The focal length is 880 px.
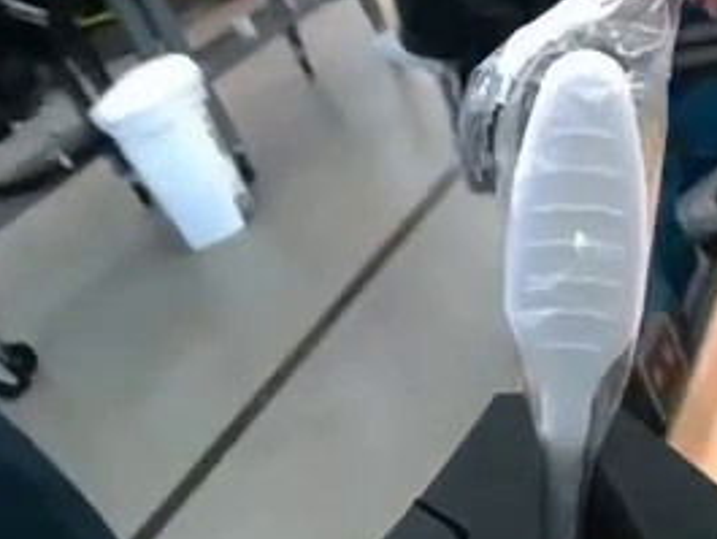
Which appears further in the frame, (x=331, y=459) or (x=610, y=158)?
(x=331, y=459)

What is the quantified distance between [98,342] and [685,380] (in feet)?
9.69

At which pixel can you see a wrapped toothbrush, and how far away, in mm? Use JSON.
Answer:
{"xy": [572, 266], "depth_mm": 90}

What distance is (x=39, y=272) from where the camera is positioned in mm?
4094

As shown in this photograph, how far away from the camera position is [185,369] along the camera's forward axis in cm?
278.2

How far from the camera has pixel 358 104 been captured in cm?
425.5

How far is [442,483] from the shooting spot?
3.10 inches

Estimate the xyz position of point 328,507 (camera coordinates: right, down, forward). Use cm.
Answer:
(-6.0, 52.7, 195.8)

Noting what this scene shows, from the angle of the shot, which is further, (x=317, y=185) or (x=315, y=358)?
(x=317, y=185)

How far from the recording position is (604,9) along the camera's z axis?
9.6 cm

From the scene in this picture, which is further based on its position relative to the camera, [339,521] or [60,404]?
[60,404]

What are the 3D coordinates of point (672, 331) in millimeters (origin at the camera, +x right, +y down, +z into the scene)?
(168, 33, 452)

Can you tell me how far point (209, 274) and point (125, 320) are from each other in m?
0.33

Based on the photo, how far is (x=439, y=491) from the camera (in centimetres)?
7.7

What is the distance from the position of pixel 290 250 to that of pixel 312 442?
112.2 centimetres

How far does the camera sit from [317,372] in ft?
7.99

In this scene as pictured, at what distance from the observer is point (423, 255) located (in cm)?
273.8

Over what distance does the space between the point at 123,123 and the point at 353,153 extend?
97.2 centimetres
